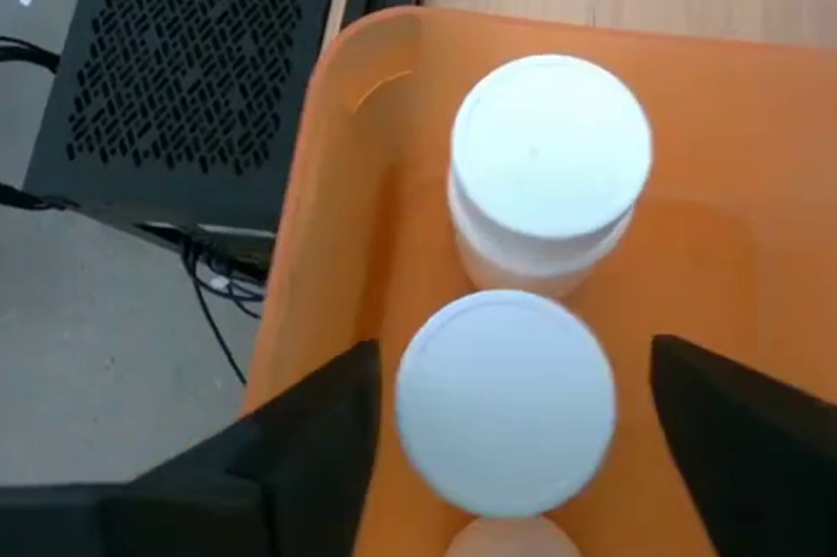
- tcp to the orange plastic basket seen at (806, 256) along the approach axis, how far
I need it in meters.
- 0.055 meters or so.
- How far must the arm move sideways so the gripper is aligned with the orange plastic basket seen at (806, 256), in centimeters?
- For the orange plastic basket seen at (806, 256): 8.9 centimeters right.
